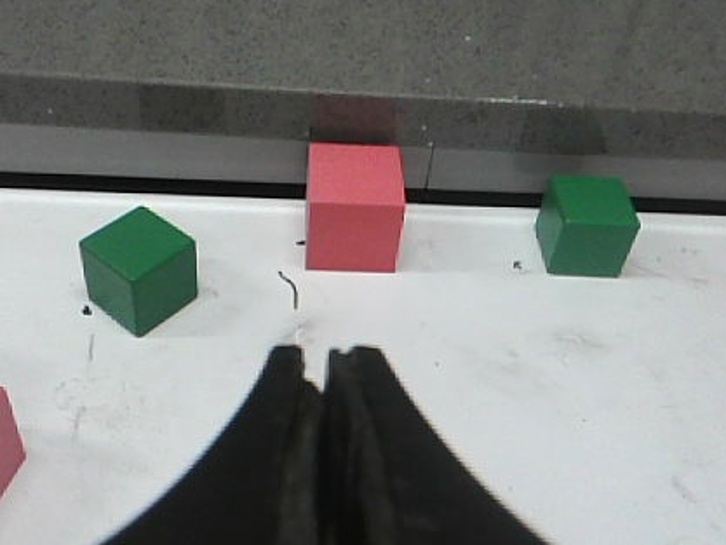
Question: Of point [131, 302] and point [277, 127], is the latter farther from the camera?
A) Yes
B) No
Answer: A

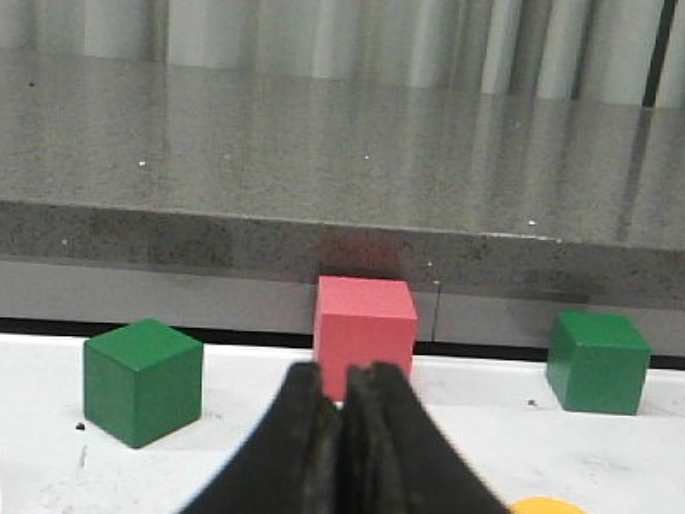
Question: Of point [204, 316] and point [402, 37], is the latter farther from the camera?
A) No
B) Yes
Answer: B

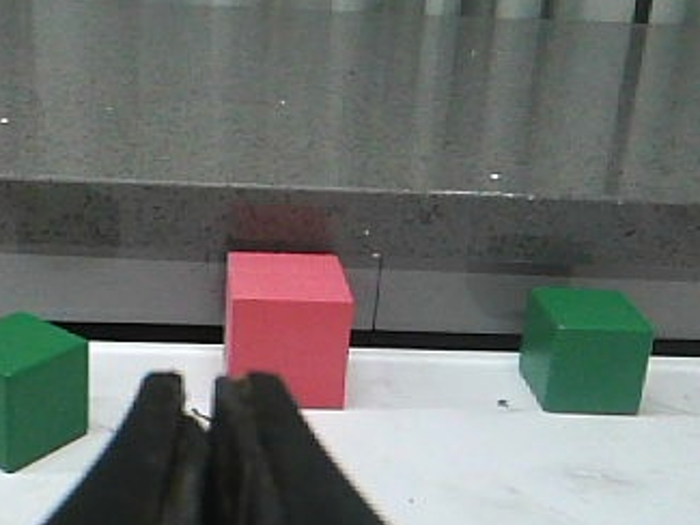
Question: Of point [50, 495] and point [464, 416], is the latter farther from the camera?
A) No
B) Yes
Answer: B

